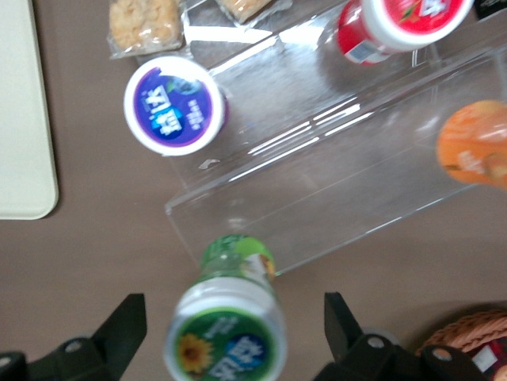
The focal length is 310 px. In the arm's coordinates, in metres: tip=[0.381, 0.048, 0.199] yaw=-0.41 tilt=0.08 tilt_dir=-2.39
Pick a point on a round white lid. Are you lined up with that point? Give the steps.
Round white lid: at (173, 101)
Going straight down, the gripper lands at: (237, 296)
Offset right in the image ≈ -0.035 m
Offset up in the image ≈ 0.099 m
Image right, in the arm's axes = (cos(yaw), sin(yaw)) = (cos(-0.41), sin(-0.41)) = (0.917, -0.399)
Image up, in the arm's axes = (-sin(yaw), cos(yaw)) = (0.399, 0.917)
Move = offset right × image right + offset up × image up = -0.035 × (0.917, -0.399) + 0.099 × (0.399, 0.917) = (0.007, 0.105) m
New position = tip + move = (0.381, 0.048) + (0.007, 0.105) = (0.388, 0.153) m
Distance to move = √(0.007² + 0.105²) = 0.105 m
Lined up (within 0.02 m)? 0.105 ≥ 0.02, so no
